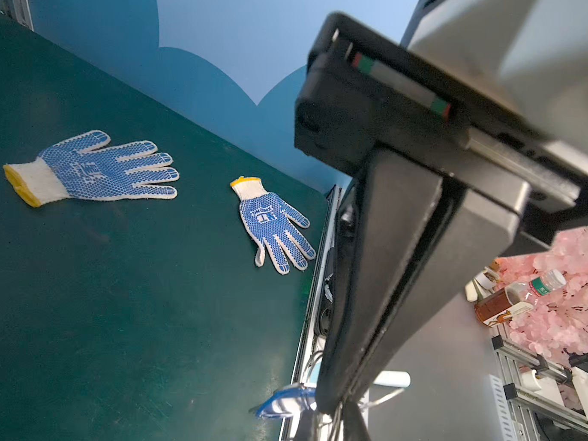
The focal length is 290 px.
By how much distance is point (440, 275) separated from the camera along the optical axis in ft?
0.254

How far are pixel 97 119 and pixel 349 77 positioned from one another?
0.637 m

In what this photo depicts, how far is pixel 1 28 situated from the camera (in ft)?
2.062

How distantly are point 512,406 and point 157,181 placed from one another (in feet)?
2.827

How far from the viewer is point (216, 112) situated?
28.07 inches

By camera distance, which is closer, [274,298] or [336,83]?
[336,83]

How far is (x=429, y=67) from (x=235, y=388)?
1.376 ft

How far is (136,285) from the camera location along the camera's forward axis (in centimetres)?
42.9

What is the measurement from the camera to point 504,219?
75mm

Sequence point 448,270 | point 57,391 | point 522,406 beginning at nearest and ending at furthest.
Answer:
1. point 448,270
2. point 57,391
3. point 522,406

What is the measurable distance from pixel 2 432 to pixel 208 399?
0.625 feet

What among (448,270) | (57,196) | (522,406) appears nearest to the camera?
(448,270)

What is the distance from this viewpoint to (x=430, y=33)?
73mm

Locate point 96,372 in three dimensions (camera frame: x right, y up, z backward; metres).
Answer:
(-0.228, -0.167, -0.349)

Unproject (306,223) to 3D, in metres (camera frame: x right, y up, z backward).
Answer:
(0.031, -0.012, -0.640)

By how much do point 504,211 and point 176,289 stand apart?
448mm

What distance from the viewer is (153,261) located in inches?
18.09

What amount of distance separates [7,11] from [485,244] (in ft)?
2.919

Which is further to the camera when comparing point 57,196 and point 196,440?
point 57,196

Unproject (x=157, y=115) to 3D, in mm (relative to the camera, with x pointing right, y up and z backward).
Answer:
(-274, 195, -662)

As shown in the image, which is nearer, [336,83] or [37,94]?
[336,83]

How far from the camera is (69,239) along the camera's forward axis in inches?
17.12

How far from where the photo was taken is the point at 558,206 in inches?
3.30
